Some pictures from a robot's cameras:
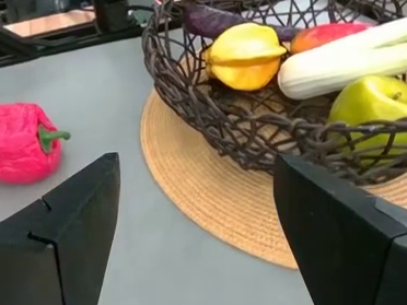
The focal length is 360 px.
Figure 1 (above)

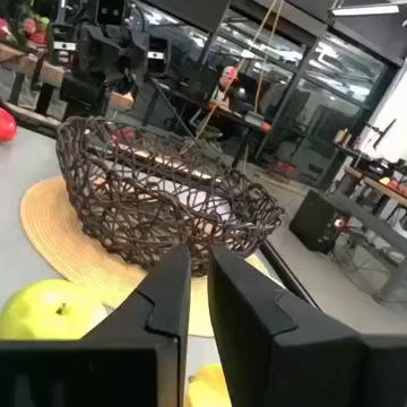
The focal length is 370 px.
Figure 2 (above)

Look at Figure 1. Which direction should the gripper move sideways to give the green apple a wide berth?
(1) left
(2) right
(1) left
